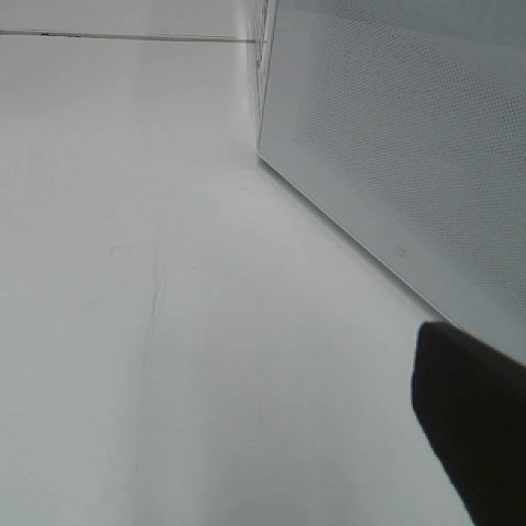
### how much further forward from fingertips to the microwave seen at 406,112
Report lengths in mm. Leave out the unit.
268

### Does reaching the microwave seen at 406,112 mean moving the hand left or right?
right

